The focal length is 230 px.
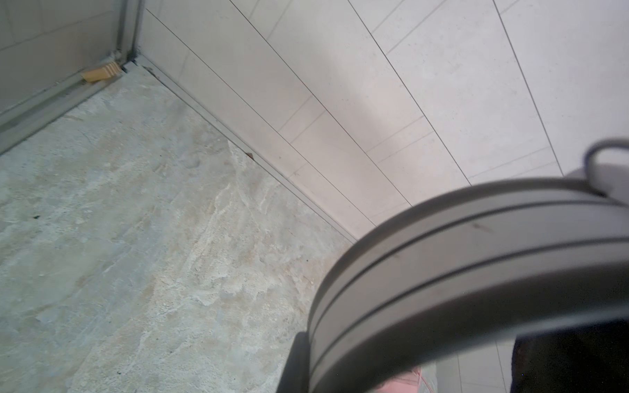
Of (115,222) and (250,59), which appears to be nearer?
(115,222)

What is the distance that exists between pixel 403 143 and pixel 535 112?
200mm

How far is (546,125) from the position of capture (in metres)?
0.40

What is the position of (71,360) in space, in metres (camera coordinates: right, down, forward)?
(-0.287, 0.181, 0.258)

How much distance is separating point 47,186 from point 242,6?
0.37 metres

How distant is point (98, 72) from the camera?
1.311ft

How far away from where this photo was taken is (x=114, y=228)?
0.33 meters

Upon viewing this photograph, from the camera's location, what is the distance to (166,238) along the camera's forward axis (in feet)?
1.22

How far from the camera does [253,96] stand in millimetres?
488

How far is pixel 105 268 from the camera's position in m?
0.31

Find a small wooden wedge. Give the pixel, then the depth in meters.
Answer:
(100, 72), 0.400 meters

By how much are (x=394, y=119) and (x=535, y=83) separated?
0.658 feet

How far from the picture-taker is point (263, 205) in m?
0.52

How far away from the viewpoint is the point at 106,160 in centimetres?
35.5

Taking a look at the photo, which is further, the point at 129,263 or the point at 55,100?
the point at 55,100

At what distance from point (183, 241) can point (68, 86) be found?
301 mm

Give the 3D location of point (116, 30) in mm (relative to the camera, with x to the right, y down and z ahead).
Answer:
(-353, -277, 425)

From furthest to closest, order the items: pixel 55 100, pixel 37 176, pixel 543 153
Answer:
pixel 543 153, pixel 55 100, pixel 37 176
